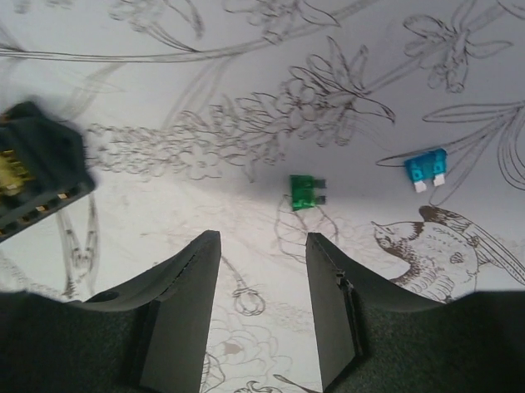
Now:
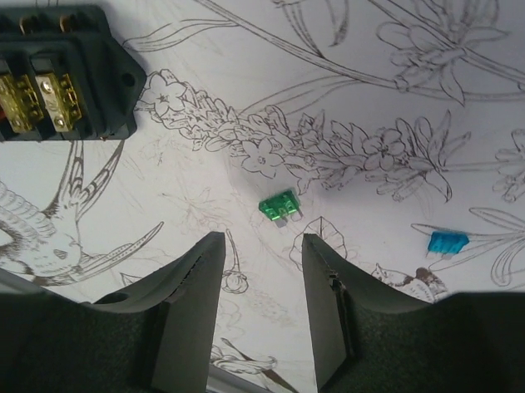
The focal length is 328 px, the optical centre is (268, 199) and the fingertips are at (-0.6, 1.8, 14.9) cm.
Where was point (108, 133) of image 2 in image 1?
[64, 190]
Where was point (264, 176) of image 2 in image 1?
[212, 178]
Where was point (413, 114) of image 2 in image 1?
[300, 56]
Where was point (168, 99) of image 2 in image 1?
[106, 147]
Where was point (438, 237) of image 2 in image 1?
[411, 163]
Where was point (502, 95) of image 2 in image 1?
out of view
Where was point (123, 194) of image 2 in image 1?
[114, 249]
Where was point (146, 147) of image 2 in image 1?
[110, 197]
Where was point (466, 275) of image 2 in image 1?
[479, 194]
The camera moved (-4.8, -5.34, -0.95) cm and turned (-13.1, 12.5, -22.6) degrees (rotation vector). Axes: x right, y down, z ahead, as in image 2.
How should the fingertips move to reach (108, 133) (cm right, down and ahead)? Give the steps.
Same point in image 1: (64, 190)
Lens distortion: small
With the camera's turn undone = (64, 190) rotated by (13.1, -12.5, 22.6) degrees = (-29, -11)
Disparity in y = -11 - 133 = -144 px
Pixels from centre = -11 - 199 = -210 px
Depth = (focal length * move down - pixels from centre * move ahead) / disparity = (328 * (-5.34) - (-210) * (-0.95)) / (-144) = (-1751.52 - 199.5) / (-144) = -1951.02 / (-144) = 13.5 cm
Right of the camera = (x - centre x) * depth / focal length = (108 - 268) * 13.5 / 328 = -6.6 cm
Down from the camera = (y - centre y) * depth / focal length = (133 - 199) * 13.5 / 328 = -2.7 cm
From the fingertips = (right, down, depth) - fingertips = (-6.6, -2.7, 13.5) - (-0.6, 1.8, 14.9) = (-6.0, -4.5, -1.4) cm
Between the fingers? no
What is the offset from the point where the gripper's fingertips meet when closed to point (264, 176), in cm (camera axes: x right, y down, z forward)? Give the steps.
Same point in image 1: (212, 178)
Lens distortion: small
With the camera's turn undone = (212, 178) rotated by (13.1, -12.5, 22.6) degrees = (161, 60)
Disparity in y = 60 - 176 = -116 px
Pixels from centre = 60 - 199 = -139 px
Depth = (focal length * move down - pixels from centre * move ahead) / disparity = (328 * (-5.34) - (-139) * (-0.95)) / (-116) = (-1751.52 - 132.05) / (-116) = -1883.57 / (-116) = 16.2 cm
Right of the camera = (x - centre x) * depth / focal length = (264 - 268) * 16.2 / 328 = -0.2 cm
Down from the camera = (y - centre y) * depth / focal length = (176 - 199) * 16.2 / 328 = -1.1 cm
From the fingertips = (right, down, depth) - fingertips = (-0.2, -1.1, 16.2) - (-0.6, 1.8, 14.9) = (0.4, -2.9, 1.3) cm
Between the fingers? no
